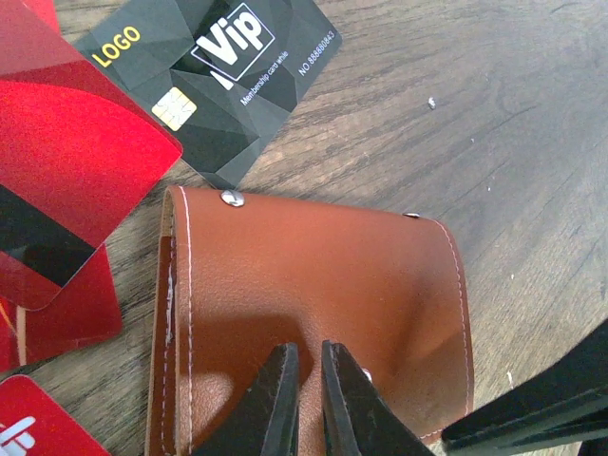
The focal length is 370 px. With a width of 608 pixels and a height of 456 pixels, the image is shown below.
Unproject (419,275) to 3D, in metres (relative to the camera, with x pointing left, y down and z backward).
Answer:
(-0.038, 0.015, -0.126)

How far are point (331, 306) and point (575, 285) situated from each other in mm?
228

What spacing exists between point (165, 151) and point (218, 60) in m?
0.036

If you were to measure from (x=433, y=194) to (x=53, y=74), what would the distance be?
145 millimetres

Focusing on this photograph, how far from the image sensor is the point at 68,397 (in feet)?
0.271

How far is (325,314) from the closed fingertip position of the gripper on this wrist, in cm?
1.5

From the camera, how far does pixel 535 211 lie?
22.8 cm

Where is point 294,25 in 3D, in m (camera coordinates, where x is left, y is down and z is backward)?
(0.005, -0.075, -0.134)

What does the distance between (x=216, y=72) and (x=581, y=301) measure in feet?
0.900

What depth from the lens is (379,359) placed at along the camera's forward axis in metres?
0.110

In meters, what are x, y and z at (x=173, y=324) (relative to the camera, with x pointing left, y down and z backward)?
(0.032, 0.022, -0.089)

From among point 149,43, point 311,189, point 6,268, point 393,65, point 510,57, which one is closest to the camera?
point 6,268

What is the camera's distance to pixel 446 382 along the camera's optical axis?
125 mm

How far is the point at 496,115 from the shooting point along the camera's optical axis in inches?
8.41

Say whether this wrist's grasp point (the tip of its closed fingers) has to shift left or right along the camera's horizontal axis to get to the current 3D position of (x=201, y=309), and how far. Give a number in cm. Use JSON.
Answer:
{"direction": "left", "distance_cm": 2.5}

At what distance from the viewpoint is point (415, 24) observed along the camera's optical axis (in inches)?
7.03

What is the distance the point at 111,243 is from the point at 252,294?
37 millimetres

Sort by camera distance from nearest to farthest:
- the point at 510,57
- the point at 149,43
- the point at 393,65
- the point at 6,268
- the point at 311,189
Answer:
1. the point at 6,268
2. the point at 149,43
3. the point at 311,189
4. the point at 393,65
5. the point at 510,57

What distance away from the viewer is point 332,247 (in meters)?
0.109

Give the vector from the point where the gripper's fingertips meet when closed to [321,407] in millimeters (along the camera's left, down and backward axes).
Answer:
(-3, 12, -3)

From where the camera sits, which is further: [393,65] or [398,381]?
[393,65]

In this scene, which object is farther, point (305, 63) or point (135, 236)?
point (305, 63)

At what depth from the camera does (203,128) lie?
10.9 centimetres

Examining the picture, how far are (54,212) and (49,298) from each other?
0.064ft

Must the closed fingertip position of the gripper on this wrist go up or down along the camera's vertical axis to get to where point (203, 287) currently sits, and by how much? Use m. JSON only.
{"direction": "up", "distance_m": 0.022}

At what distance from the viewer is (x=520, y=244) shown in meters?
0.211
